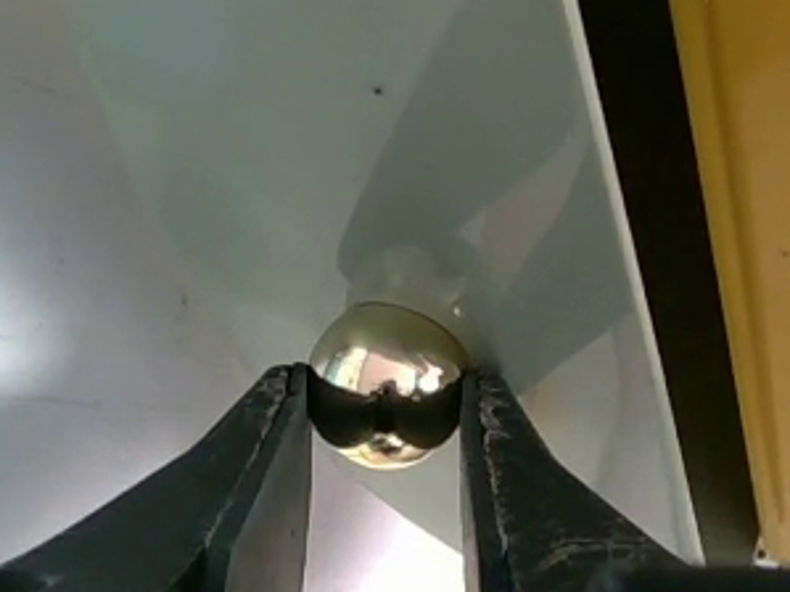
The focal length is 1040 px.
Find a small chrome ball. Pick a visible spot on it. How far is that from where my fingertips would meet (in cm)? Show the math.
Where the fingertips would meet: pixel (386, 396), depth ≈ 14.9 cm
Small chrome ball: pixel (387, 368), depth ≈ 13.7 cm
Ahead = object depth - fingertip depth = 13.7 - 14.9 = -1.2 cm
Right of the fingertips ≈ 0.0 cm
Down from the fingertips ≈ -0.5 cm
Straight-line distance = sqrt(ahead^2 + right^2 + down^2) = sqrt((-1.2)^2 + 0.0^2 + (-0.5)^2) = 1.3 cm
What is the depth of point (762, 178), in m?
0.129
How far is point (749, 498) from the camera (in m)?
0.195
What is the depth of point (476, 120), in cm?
10.5
